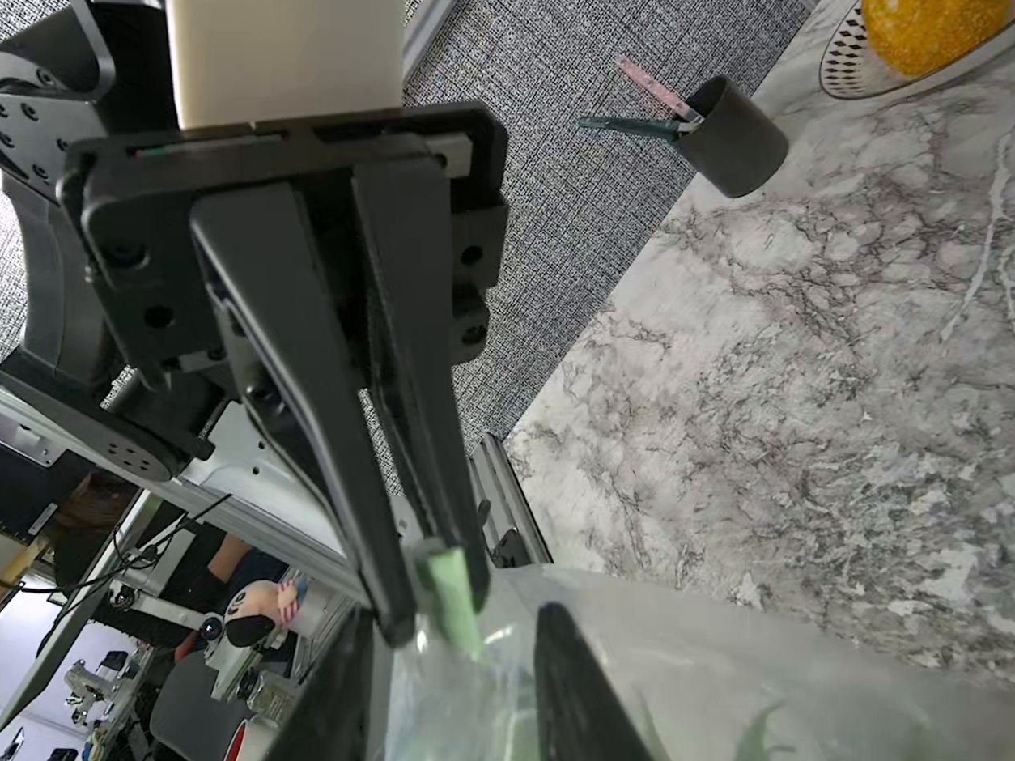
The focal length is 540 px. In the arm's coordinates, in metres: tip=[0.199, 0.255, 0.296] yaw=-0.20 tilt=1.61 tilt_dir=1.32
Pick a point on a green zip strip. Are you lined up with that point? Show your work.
Green zip strip: at (448, 585)
Where the gripper would land if lowered vertically: (461, 642)
Error right in the image ≈ 0.008 m, ignoring height (the point only appears left of the landing spot because of the viewpoint)
Error up in the image ≈ 0.001 m
Image right, in the arm's axes = (cos(yaw), sin(yaw)) = (cos(-0.20), sin(-0.20)) = (0.980, -0.199)
Image up, in the arm's axes = (-sin(yaw), cos(yaw)) = (0.199, 0.980)
Move = error right × image right + error up × image up = 0.008 × (0.980, -0.199) + 0.001 × (0.199, 0.980) = (0.008, -0.001) m
Goal = tip + move = (0.199, 0.255) + (0.008, -0.001) = (0.207, 0.254) m
Length of the move = √(0.008² + (-0.001)²) = 0.008 m
Lined up (within 0.02 m)? 0.008 < 0.02, so yes
